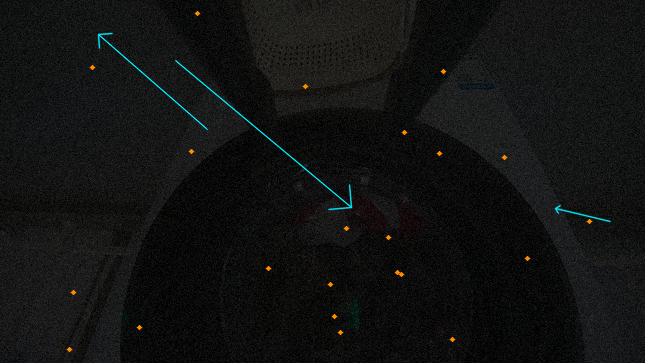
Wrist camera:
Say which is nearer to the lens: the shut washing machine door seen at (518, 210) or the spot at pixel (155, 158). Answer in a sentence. The shut washing machine door seen at (518, 210) sits closer.
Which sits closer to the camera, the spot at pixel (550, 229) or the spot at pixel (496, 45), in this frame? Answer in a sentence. The spot at pixel (550, 229) is closest.
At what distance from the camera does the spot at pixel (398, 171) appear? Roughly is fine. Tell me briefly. Somewhere near 0.34 meters.
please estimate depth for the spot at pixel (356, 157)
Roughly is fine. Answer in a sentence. I'd estimate 0.35 meters.
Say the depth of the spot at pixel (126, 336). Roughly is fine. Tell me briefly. Around 0.23 meters.
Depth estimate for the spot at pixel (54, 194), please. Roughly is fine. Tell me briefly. Around 1.12 meters.
